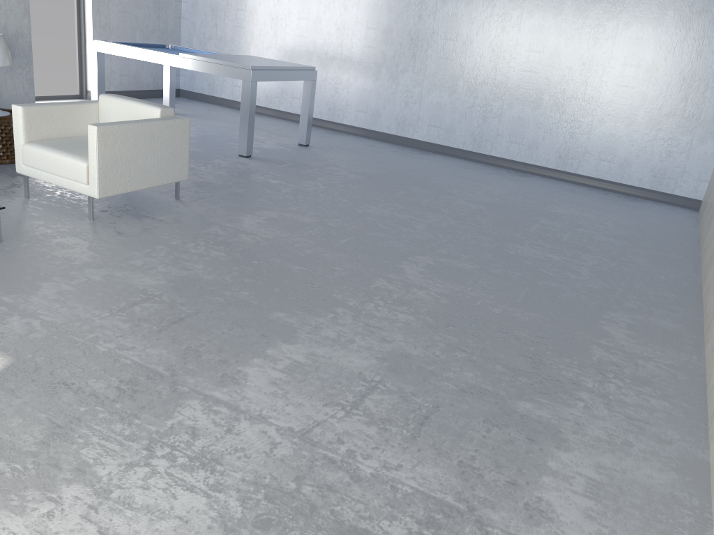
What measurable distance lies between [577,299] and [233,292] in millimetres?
2007

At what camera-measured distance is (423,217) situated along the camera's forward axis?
4.85m

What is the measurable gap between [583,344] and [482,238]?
1.58 metres

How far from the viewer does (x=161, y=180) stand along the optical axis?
4159 millimetres

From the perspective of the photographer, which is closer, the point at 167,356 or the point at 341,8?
the point at 167,356

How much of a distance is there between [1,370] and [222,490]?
103 cm

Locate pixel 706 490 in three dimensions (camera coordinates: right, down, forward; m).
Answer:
(1.21, 0.77, 2.14)

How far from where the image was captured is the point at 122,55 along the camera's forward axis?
634 cm

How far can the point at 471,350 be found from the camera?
9.47ft

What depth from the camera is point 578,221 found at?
5.39 meters

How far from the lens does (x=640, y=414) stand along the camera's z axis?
255cm

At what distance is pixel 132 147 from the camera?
152 inches

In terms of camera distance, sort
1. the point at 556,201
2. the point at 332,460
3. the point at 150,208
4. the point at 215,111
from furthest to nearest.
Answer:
the point at 215,111, the point at 556,201, the point at 150,208, the point at 332,460

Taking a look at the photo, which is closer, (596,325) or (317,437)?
(317,437)

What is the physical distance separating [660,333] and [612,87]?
13.1 feet

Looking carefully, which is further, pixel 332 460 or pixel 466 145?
pixel 466 145

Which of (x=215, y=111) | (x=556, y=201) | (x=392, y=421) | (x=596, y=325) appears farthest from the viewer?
(x=215, y=111)

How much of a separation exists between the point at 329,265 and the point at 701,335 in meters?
2.11

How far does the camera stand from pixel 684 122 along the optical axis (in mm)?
6287

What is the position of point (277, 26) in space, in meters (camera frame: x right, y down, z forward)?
(-1.05, -3.16, 8.12)

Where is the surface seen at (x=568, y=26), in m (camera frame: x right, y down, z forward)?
(2.24, -2.55, 6.54)

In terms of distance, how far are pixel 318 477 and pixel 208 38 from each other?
8.00 meters

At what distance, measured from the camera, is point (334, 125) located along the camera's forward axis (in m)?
8.13
